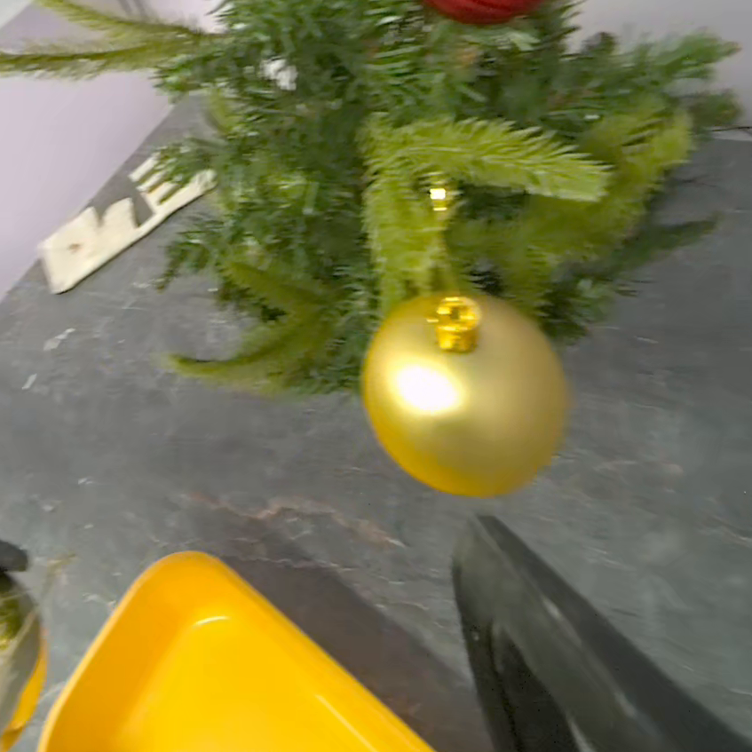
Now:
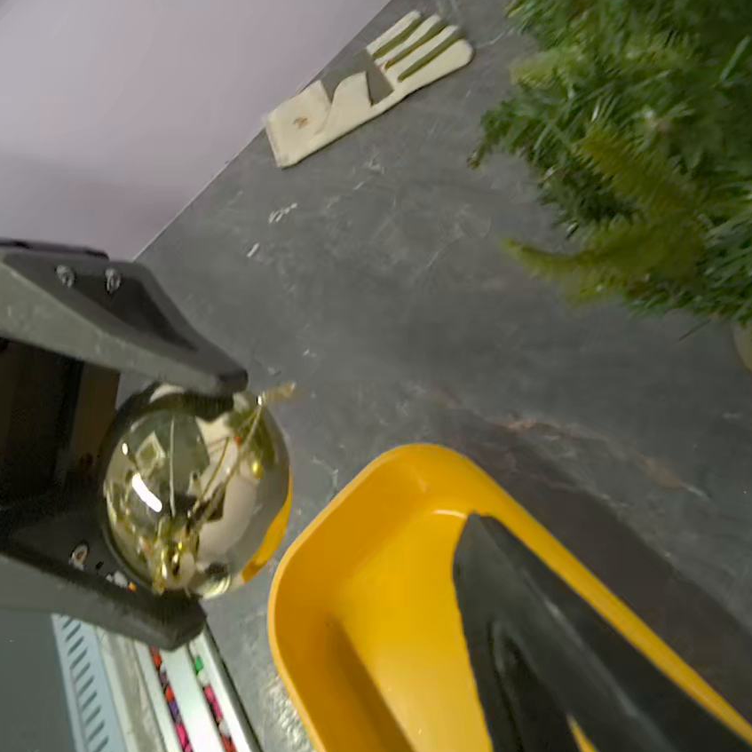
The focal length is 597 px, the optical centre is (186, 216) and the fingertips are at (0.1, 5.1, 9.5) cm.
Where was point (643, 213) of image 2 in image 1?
[289, 314]
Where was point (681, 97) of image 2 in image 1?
[270, 228]
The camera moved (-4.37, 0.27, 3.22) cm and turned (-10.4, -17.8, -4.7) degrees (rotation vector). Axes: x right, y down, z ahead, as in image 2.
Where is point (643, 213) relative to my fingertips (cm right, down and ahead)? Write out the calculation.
Same point in image 1: (289, 314)
Lens distortion: small
Corrected for the turn = (289, 314) rotated by (10.4, 17.8, 4.7) degrees = (490, 226)
Disparity in x = 490 − 643 = -153 px
Pixels from centre = 490 − 186 = 304 px
Depth = (focal length × move right − pixels from centre × move ahead) / disparity = (597 × (-4.37) − 304 × 3.22) / (-153) = (-2608.89 − 978.88) / (-153) = -3587.77 / (-153) = 23.4 cm
Right of the camera = (x − centre x) × depth / focal length = (643 − 186) × 23.4 / 597 = 17.9 cm
Down from the camera = (y − centre y) × depth / focal length = (213 − 216) × 23.4 / 597 = -0.1 cm
Offset = (right, down, depth) − fingertips = (17.9, -0.1, 23.4) − (0.1, 5.1, 9.5) = (17.8, -5.2, 13.9) cm
Would the fingertips close on that exact spot? no
